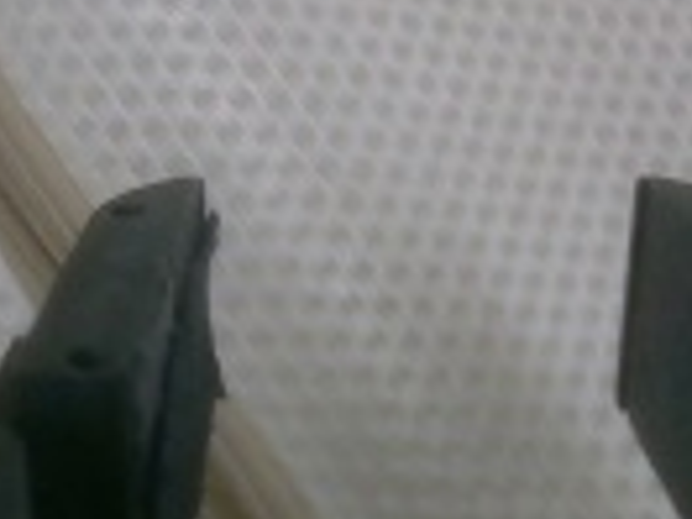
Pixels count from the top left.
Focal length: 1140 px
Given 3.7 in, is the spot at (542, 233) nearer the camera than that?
no
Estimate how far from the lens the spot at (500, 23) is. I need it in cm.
17.4 cm
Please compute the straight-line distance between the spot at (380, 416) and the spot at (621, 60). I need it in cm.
6.9 cm
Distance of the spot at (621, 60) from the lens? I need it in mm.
174 mm
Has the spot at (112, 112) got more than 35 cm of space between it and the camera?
no
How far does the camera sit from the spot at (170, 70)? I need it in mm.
165 mm
